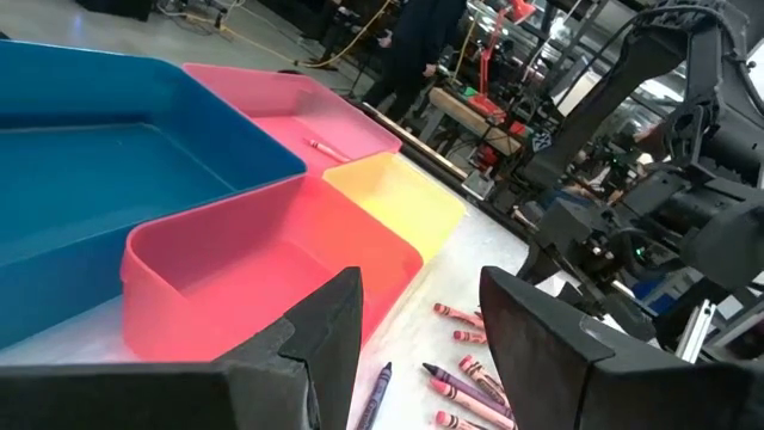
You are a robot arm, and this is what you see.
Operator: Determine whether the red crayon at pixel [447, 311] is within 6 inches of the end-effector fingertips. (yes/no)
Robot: no
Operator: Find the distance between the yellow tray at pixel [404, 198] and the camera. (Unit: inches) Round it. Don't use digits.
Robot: twenty-one inches
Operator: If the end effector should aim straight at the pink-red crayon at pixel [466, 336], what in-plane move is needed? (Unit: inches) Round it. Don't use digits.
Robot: right by three inches / down by seven inches
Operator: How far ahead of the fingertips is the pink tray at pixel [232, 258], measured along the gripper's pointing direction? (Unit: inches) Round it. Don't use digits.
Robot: seven inches
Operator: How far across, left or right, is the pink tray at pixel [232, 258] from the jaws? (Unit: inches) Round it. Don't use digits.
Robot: left by five inches
